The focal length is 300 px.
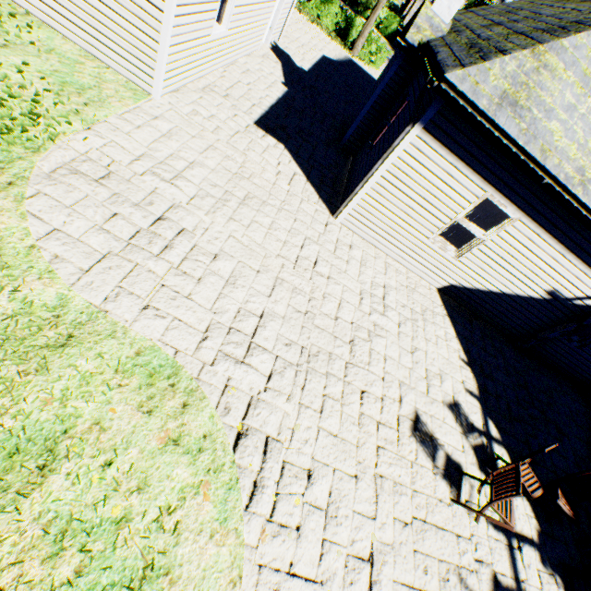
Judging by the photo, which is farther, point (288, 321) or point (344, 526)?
point (288, 321)

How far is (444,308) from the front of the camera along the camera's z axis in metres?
7.99

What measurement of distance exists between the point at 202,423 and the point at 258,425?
72cm

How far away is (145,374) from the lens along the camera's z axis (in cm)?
355

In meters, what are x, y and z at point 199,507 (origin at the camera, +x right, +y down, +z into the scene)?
(-1.02, 2.26, 3.16)

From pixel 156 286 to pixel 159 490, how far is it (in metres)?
2.50

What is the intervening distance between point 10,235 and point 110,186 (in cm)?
155

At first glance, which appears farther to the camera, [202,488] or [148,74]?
[148,74]

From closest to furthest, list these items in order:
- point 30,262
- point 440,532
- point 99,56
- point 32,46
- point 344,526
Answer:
point 30,262 < point 344,526 < point 440,532 < point 32,46 < point 99,56

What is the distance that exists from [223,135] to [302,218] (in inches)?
108

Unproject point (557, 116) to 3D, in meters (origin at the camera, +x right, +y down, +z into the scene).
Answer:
(4.82, -3.29, 5.44)

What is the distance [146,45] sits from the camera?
5.77m

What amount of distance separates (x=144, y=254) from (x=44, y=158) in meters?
2.05

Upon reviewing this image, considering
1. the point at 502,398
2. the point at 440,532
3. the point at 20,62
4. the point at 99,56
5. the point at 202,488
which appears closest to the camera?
the point at 202,488

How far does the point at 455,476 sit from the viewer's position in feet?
16.9

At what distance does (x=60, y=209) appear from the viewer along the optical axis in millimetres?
4086

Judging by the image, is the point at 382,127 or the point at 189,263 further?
the point at 382,127

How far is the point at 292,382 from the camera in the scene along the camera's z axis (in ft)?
14.7

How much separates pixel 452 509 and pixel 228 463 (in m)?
3.84

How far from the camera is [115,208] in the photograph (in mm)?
4531

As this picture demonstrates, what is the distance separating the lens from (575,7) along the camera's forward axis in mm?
7730

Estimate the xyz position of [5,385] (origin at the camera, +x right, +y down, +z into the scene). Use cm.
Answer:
(-284, 88, 289)

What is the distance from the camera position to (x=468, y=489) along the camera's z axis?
16.8 ft
